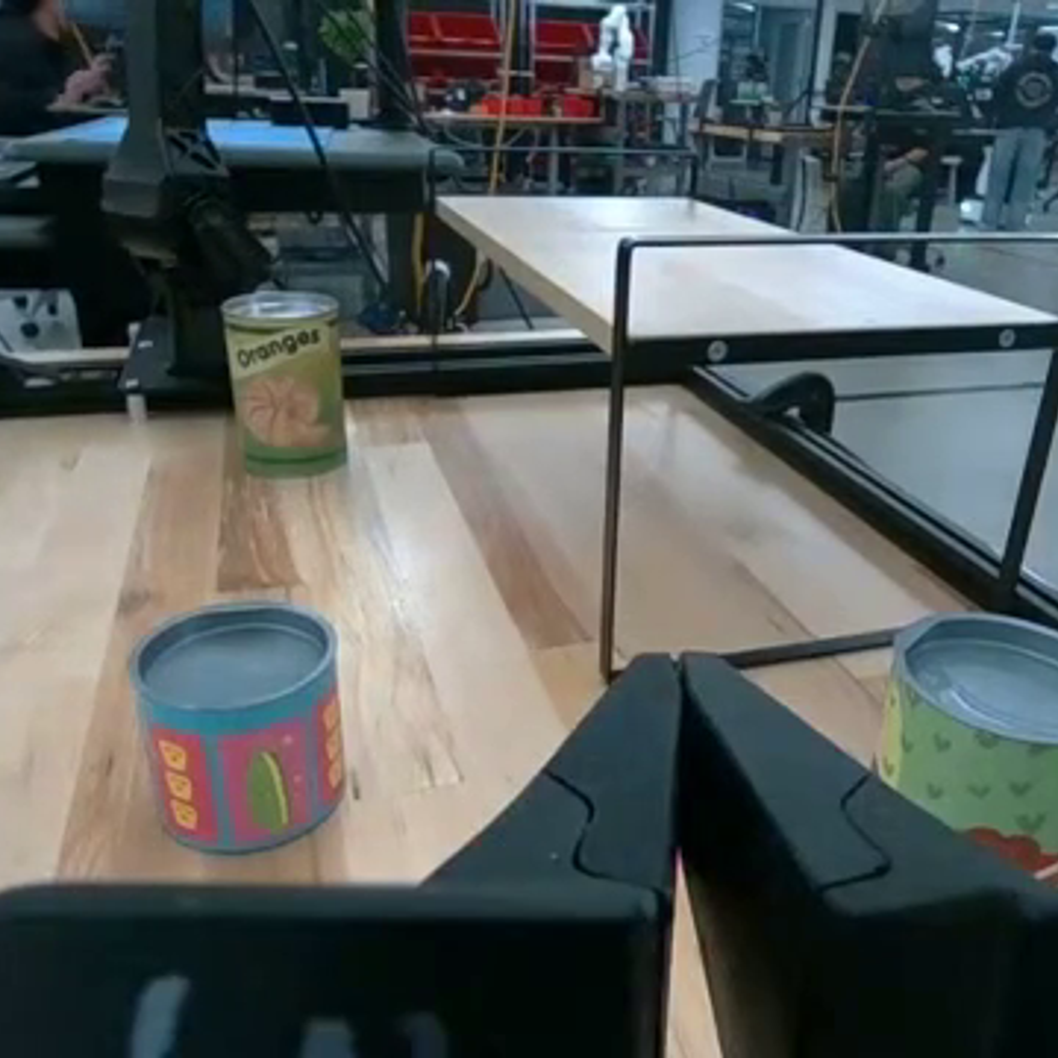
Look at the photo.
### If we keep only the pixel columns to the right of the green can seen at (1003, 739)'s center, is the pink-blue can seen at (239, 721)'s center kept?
no

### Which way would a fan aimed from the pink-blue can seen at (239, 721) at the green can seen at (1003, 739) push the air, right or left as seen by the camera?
right

